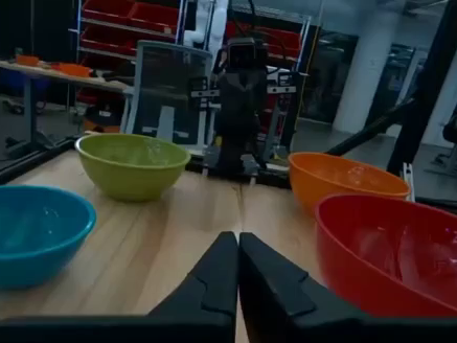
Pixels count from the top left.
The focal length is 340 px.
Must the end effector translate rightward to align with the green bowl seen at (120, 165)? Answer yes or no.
no
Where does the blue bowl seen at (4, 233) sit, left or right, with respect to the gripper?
left
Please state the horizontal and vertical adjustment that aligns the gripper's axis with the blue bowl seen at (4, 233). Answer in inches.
left: 9.5 inches, then down: 4.6 inches
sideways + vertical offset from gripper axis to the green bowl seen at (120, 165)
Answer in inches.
left: 5.7 inches, then down: 3.1 inches
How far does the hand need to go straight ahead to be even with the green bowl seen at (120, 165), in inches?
15.0 inches
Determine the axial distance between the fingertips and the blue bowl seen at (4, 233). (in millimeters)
238 millimeters
